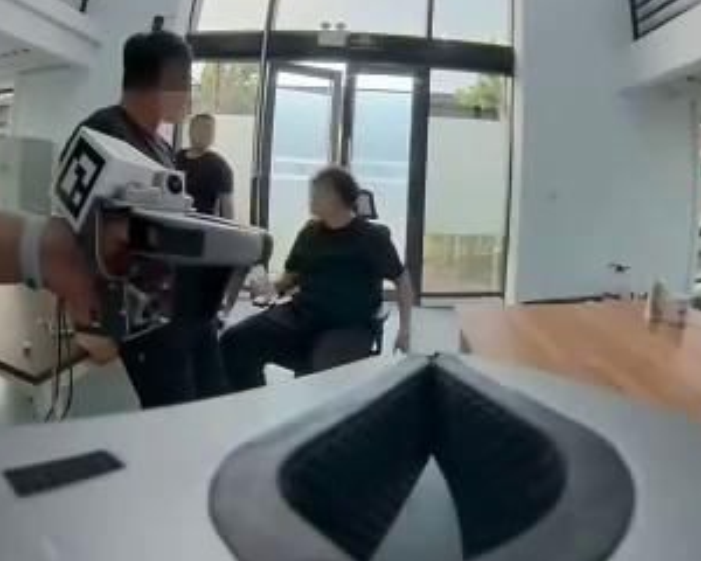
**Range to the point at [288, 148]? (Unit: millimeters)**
Close to 3416 mm.

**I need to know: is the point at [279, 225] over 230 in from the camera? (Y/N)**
N.

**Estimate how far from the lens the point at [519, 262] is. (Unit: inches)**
About 125 in from the camera.

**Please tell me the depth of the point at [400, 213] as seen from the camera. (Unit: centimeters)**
I'd estimate 347 cm.

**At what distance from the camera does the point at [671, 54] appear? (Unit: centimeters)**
Maybe 179 cm.

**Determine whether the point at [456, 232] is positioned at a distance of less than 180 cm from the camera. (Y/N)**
N.

